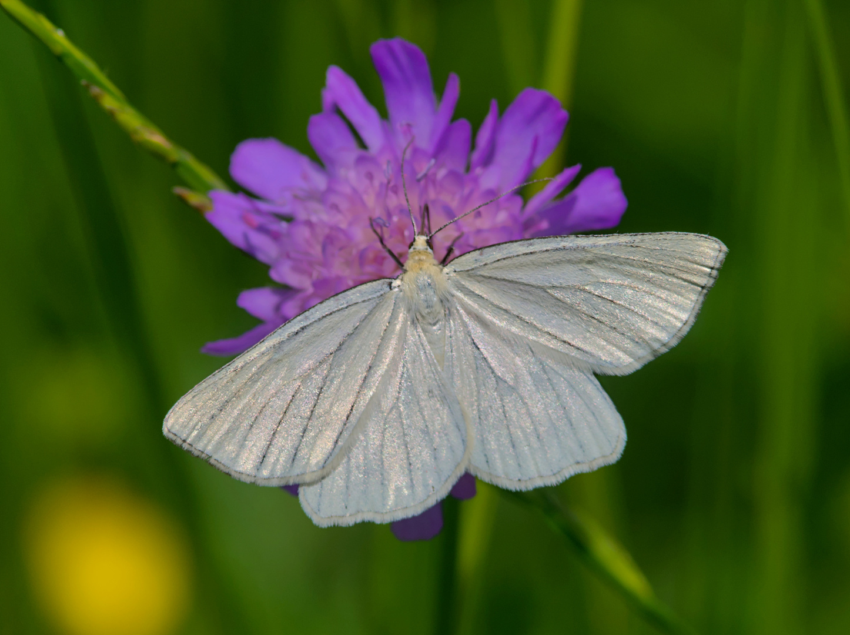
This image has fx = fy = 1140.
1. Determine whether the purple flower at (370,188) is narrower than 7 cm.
yes
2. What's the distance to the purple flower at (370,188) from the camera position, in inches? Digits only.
3.1
